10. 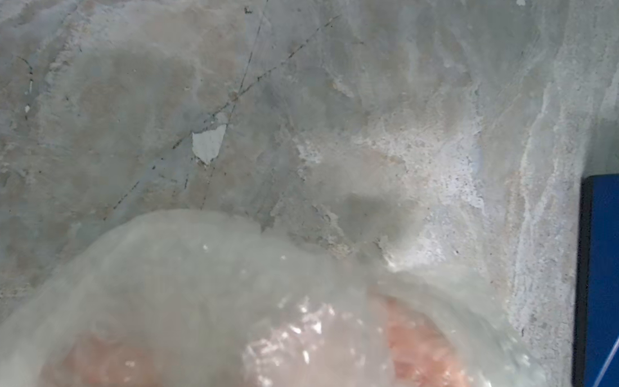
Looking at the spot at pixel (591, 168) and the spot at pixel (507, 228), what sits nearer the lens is the spot at pixel (507, 228).
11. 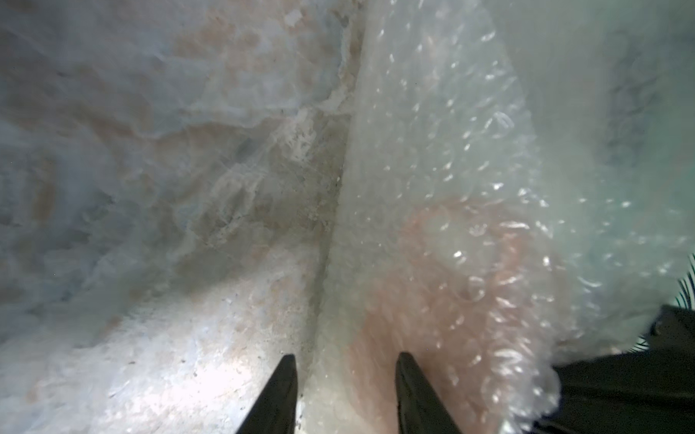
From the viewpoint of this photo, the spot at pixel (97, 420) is 9.7 cm away.
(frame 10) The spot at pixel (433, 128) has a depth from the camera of 25.8 cm.
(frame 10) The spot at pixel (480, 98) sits 28.1 cm from the camera.
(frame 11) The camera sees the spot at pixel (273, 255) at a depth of 13.1 cm.
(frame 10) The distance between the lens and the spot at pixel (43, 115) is 14.2 cm.
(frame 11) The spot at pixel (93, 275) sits 9.3 cm from the camera.
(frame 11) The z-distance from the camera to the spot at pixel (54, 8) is 8.1 cm.
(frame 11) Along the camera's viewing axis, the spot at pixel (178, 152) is 10.4 cm out.
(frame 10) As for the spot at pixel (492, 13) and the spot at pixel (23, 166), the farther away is the spot at pixel (492, 13).
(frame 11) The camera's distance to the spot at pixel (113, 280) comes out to 9.6 cm.
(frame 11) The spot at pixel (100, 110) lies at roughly 9.0 cm from the camera.
